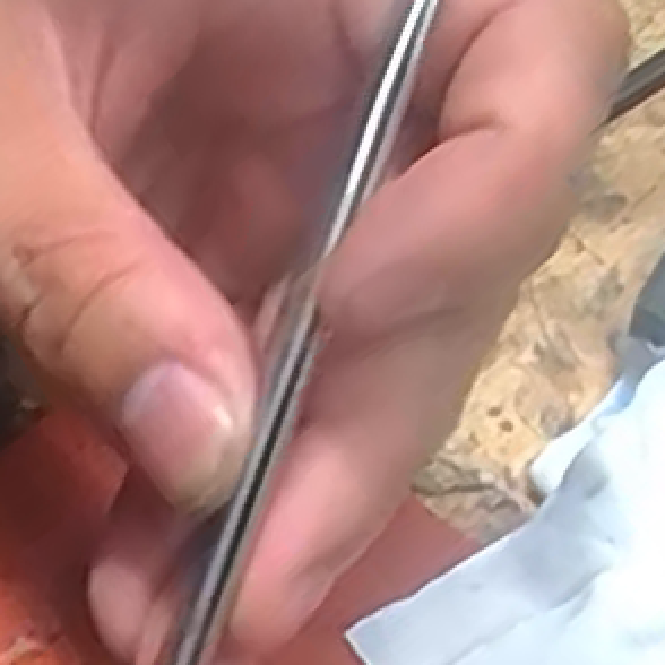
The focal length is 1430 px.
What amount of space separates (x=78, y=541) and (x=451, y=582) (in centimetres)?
5.5

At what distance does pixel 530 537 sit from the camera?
206 millimetres

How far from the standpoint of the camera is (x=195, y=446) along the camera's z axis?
0.518 ft

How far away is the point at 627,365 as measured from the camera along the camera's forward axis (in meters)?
0.231

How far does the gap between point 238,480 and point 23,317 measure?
3.3 cm

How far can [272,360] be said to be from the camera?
0.160m

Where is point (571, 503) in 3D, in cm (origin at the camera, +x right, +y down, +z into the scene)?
(3.4, 2.4, 20.3)

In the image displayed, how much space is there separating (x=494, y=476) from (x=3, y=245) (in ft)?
0.296

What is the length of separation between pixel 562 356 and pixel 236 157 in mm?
73

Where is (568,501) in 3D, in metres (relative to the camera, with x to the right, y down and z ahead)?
(0.033, 0.024, 0.203)

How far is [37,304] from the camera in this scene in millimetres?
166

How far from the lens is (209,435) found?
0.516 feet

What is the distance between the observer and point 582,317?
0.244 m

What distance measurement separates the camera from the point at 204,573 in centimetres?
15.9

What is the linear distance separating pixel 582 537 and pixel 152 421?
0.071 metres

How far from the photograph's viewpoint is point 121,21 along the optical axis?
182mm

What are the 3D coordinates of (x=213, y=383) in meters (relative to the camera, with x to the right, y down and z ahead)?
(-0.013, 0.006, 0.158)
